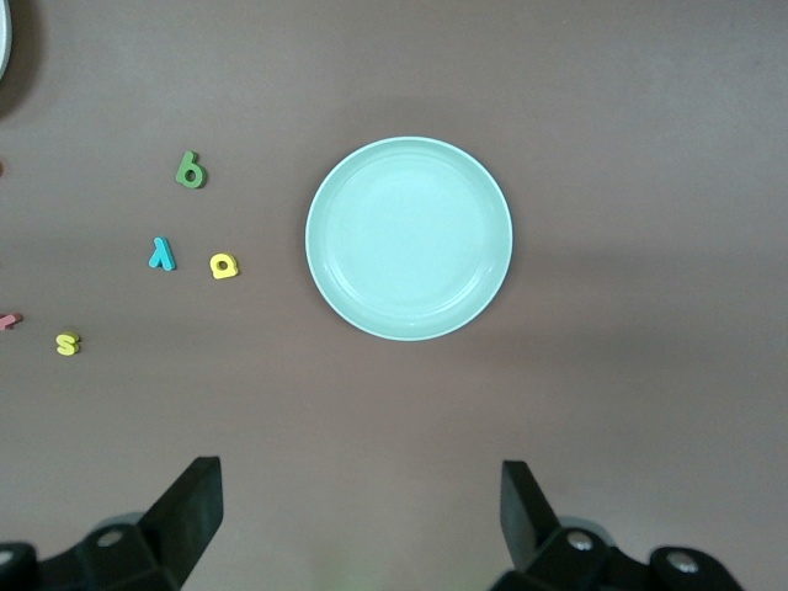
> Looking at this frame, how far are the fingertips from the teal letter at (163,257) (meters)?
0.407 metres.
> How far do the fingertips need to slide left or right to match up with the blue plate at (409,222) (meters)?
Right by 0.026 metres.
> What is the depth gap between the gripper fingertips and the blue plate at (409,222), along the approach direction only (meters)?
0.323 metres.
> In the gripper's frame of reference, is the blue plate at (409,222) up or down from the jaws' axis, and how much (meters)?
Up by 0.098 metres.
